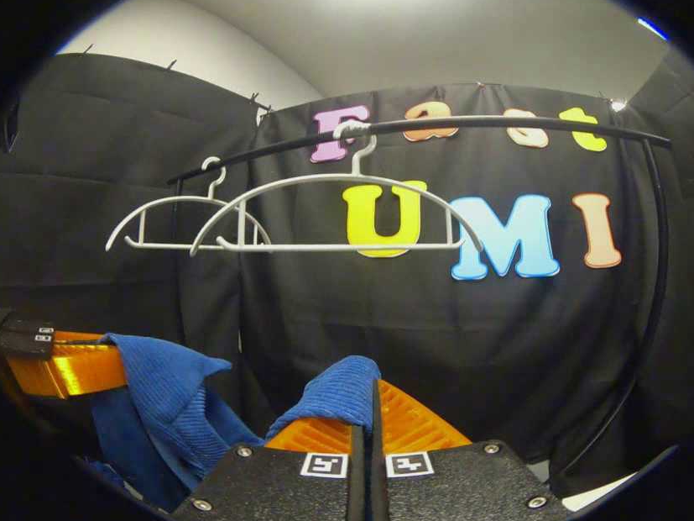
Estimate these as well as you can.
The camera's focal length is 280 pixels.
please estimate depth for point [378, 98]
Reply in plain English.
I'd estimate 100 cm.

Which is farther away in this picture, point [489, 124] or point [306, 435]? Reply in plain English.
Farther: point [489, 124]

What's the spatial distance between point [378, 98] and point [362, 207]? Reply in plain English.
I get 62 cm.

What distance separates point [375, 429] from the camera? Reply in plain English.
9 cm or so.

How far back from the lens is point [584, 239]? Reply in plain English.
Estimated at 61 cm.

